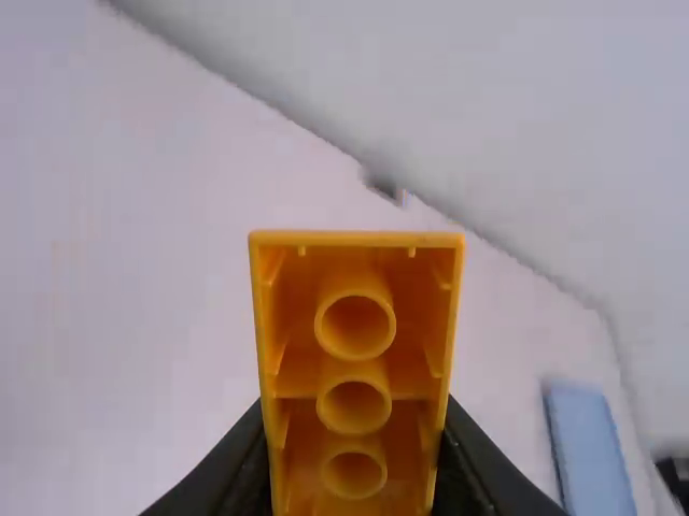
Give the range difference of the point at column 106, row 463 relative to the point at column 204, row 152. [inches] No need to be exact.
-4 inches

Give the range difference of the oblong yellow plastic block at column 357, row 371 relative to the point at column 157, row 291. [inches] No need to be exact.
-8 inches

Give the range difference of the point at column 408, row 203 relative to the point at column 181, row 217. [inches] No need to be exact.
9 inches

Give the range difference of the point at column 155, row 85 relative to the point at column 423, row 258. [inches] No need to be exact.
10 inches

